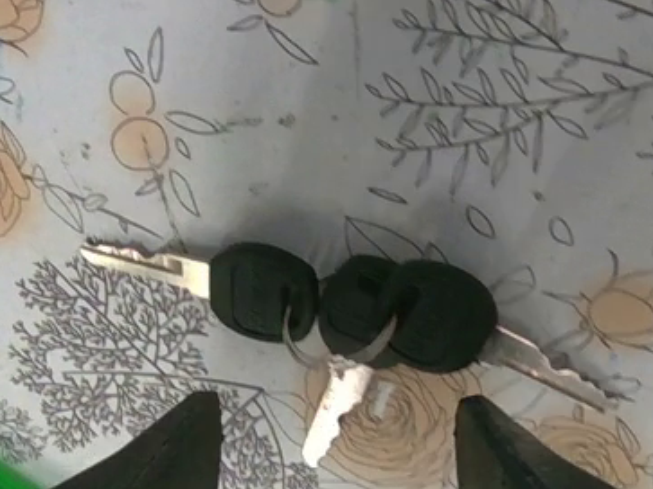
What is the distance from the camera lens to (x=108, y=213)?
0.171 metres

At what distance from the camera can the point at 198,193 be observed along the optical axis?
16.5cm

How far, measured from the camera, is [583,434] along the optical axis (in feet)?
0.528

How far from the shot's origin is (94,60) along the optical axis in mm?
161

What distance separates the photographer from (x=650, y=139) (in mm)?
142

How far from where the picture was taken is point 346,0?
0.482ft

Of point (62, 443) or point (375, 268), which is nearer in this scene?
point (375, 268)

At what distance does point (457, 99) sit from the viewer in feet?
0.484

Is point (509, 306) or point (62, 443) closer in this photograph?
point (509, 306)

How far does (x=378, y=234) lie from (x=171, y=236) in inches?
1.77

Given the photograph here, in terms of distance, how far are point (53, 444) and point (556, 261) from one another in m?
0.130

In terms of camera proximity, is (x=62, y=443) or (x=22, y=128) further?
(x=62, y=443)

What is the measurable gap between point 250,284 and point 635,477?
0.092 meters

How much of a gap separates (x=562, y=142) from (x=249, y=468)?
0.336ft

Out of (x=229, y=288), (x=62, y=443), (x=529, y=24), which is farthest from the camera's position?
(x=62, y=443)

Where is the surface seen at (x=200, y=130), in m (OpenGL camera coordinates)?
(-0.025, 0.023, -0.160)

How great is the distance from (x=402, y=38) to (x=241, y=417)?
0.091m

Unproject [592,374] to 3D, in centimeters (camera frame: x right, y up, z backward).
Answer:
(5.5, -2.7, -15.7)

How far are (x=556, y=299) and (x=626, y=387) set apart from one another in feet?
0.079

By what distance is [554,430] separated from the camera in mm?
162

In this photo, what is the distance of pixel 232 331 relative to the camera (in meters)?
0.172

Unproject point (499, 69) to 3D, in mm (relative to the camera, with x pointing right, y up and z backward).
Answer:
(32, 32, -144)

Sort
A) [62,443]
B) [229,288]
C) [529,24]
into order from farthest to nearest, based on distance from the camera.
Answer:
1. [62,443]
2. [229,288]
3. [529,24]
